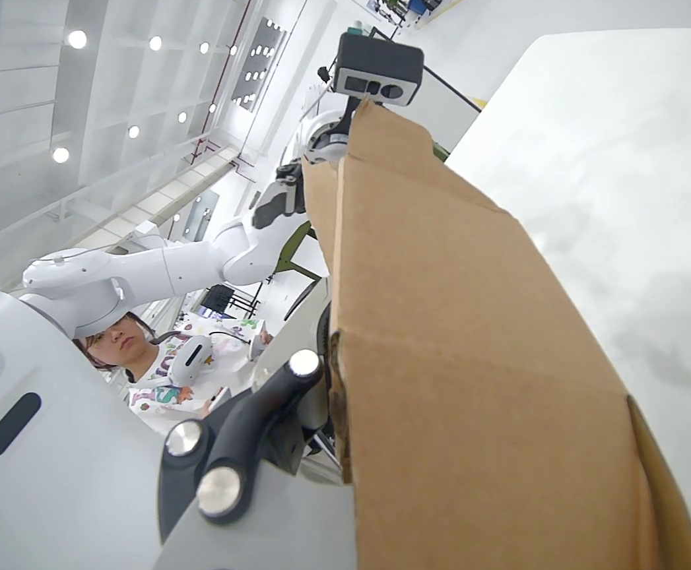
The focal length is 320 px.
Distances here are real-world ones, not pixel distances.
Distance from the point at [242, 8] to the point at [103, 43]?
Roughly 2.70 m in a straight line.
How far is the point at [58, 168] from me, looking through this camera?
4.32 m.
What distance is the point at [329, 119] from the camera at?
Roughly 0.33 m from the viewpoint.
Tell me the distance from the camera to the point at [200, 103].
The point at [200, 103] sits about 6.15 m away.
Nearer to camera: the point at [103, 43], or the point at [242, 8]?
That's the point at [103, 43].
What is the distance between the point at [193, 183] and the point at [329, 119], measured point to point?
Somewhere around 6.58 m.
